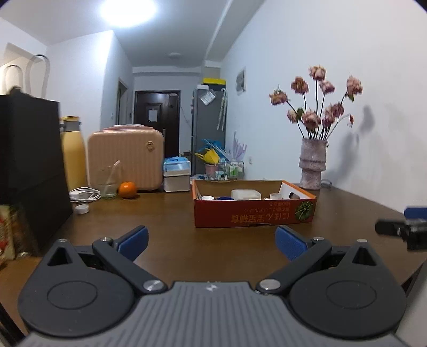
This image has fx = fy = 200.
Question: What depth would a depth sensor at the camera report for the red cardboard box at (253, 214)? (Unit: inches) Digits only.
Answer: 18.5

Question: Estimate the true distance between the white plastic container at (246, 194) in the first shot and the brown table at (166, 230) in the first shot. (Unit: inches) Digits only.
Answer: 11.4

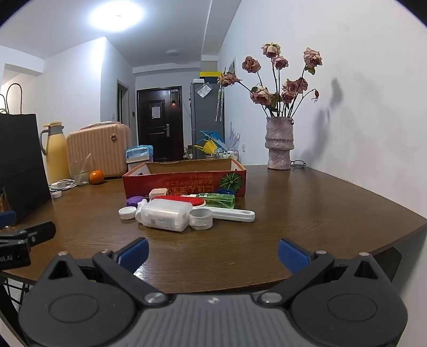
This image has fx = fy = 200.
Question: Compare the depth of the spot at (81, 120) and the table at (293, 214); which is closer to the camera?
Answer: table at (293, 214)

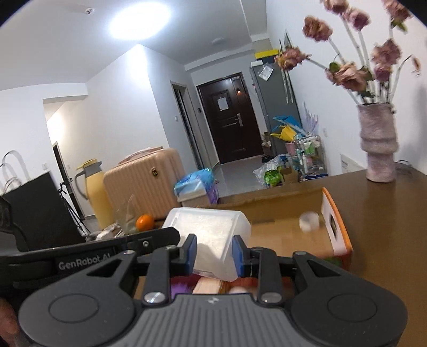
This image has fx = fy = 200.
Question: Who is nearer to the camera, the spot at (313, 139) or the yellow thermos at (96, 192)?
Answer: yellow thermos at (96, 192)

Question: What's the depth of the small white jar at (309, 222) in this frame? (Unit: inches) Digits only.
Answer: 15.2

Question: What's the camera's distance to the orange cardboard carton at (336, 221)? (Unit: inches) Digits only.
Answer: 11.6

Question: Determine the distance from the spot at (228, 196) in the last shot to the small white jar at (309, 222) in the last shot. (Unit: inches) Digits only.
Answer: 14.9

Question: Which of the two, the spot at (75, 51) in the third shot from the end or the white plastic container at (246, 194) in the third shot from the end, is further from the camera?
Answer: spot at (75, 51) in the third shot from the end

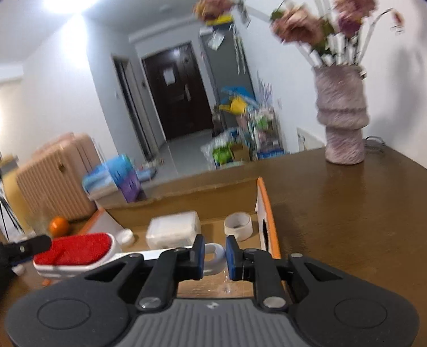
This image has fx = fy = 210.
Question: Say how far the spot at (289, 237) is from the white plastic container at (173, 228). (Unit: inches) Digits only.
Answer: 7.2

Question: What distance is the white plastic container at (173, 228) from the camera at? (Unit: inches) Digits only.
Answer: 12.9

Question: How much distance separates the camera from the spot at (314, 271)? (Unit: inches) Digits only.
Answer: 2.9

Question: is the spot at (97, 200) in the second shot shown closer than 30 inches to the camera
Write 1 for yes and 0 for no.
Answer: 1

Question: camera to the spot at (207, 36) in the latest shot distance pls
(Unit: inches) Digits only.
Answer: 98.0

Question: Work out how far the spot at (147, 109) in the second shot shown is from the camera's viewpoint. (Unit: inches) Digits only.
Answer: 178.4

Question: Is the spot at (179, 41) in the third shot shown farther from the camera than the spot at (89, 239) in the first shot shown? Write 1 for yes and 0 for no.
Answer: 1

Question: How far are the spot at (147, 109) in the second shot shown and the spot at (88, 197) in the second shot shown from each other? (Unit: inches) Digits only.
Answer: 185.7

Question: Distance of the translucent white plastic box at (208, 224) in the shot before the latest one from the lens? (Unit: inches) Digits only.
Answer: 6.4

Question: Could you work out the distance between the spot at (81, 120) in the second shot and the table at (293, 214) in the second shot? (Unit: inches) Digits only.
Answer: 127.4

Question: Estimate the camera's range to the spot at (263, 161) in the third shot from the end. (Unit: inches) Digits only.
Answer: 64.5

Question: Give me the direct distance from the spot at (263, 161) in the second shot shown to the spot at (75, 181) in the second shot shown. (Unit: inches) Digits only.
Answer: 55.2

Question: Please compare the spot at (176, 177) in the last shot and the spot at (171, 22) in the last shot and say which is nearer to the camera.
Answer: spot at (176, 177) in the last shot

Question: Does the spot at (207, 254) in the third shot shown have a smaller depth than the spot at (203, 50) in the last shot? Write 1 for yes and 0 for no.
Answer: 1

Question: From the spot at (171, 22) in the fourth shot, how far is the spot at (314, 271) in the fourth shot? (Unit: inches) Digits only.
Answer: 190.6

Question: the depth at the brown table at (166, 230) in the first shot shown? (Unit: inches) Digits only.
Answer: 17.5

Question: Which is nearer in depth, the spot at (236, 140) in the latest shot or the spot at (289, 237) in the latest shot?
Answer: spot at (289, 237) in the latest shot

